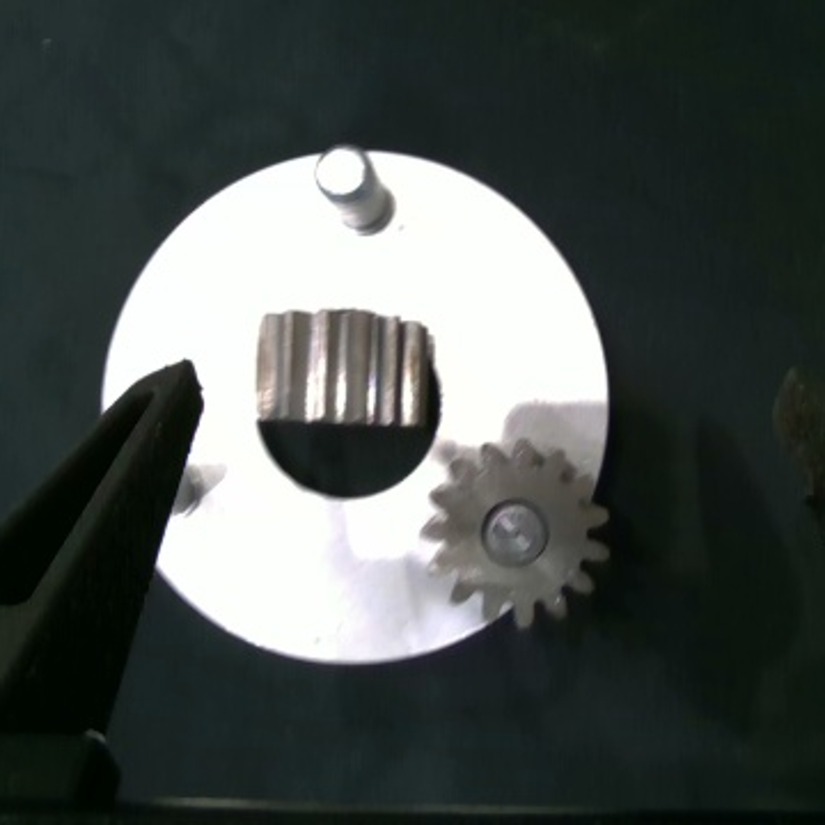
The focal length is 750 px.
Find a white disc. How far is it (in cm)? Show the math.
Pixel: (296, 562)
Edges: (194, 606), (501, 198)
Size in pixels = √((501 − 194)² + (606 − 198)²) = 511 px
Real size ≈ 13.5 cm
Depth = focal length × real size ÷ size in pixels = 750 × 13.5 ÷ 511 = 19.8 cm
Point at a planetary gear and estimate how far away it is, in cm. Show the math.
Pixel: (514, 519)
Edges: (481, 606), (553, 452)
Size in pixels = √((553 − 481)² + (606 − 452)²) = 170 px
Real size ≈ 3.7 cm
Depth = focal length × real size ÷ size in pixels = 750 × 3.7 ÷ 170 = 16.3 cm
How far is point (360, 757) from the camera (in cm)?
20.1
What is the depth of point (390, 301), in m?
0.20
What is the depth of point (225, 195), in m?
0.20
